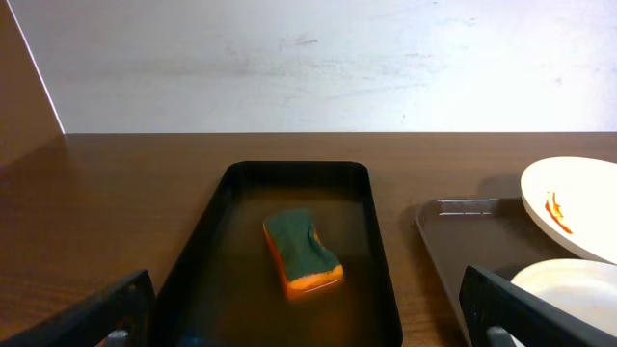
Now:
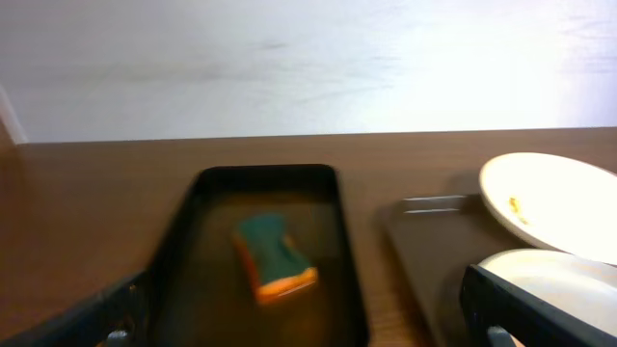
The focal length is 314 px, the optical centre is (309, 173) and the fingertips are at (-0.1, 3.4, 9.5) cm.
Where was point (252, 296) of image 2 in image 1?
[281, 291]
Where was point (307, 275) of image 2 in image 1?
[335, 272]
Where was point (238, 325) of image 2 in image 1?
[267, 318]
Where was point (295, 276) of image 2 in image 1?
[323, 273]
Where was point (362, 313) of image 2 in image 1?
[393, 315]
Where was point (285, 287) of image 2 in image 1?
[313, 284]
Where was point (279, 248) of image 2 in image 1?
[308, 244]
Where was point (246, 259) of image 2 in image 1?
[275, 254]
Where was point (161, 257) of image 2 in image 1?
[194, 248]
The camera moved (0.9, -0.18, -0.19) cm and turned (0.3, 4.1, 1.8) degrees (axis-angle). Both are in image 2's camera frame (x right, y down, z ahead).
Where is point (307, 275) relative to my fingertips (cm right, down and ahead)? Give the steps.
Match in image 1: (335, 272)
Lens distortion: small
With the camera's turn undone = (335, 272) rotated by (-0.3, -4.1, -1.8) degrees = (316, 273)
Shift in x = 316 - 307 = 9 px, too small to triangulate
Depth by eye: about 29.5 cm
Right of the camera = (x - centre x) * depth / focal length = (307 - 309) * 29.5 / 314 = -0.2 cm
Down from the camera = (y - centre y) * depth / focal length = (275 - 173) * 29.5 / 314 = 9.6 cm
From the fingertips = (right, down, depth) - fingertips = (-0.2, 9.6, 29.5) - (-0.1, 3.4, 9.5) = (-0.1, 6.2, 20.0) cm
Would the fingertips close on that exact spot? no
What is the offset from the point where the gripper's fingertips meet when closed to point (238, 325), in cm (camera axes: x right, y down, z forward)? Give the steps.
Match in image 1: (267, 318)
Lens distortion: small
With the camera's turn undone = (267, 318) rotated by (-0.3, -4.1, -1.8) degrees = (248, 323)
Shift in x = 248 - 238 = 10 px
Pixels from centre = 248 - 309 = -61 px
Depth = (focal length * move right - pixels from centre * move ahead) / shift = (314 * 0.9 - (-61) * (-0.19)) / 10 = (282.6 - 11.59) / 10 = 271.01 / 10 = 27.1 cm
Right of the camera = (x - centre x) * depth / focal length = (238 - 309) * 27.1 / 314 = -6.1 cm
Down from the camera = (y - centre y) * depth / focal length = (325 - 173) * 27.1 / 314 = 13.1 cm
From the fingertips = (right, down, depth) - fingertips = (-6.1, 13.1, 27.1) - (-0.1, 3.4, 9.5) = (-6.0, 9.7, 17.6) cm
Would the fingertips close on that exact spot? no
